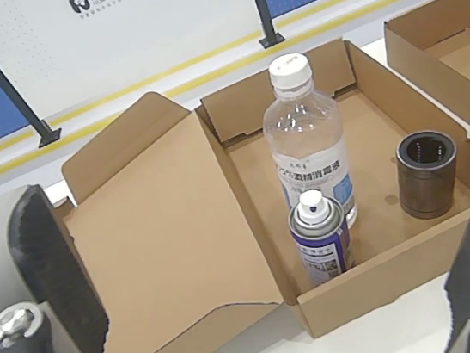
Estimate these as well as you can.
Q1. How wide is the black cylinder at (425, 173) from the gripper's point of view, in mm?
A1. 48 millimeters

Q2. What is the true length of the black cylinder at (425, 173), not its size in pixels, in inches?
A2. 3.3 inches

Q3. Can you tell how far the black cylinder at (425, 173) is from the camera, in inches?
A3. 13.9 inches

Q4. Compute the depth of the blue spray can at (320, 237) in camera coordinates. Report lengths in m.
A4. 0.304 meters

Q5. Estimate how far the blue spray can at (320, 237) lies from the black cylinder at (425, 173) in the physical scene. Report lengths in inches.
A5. 4.7 inches

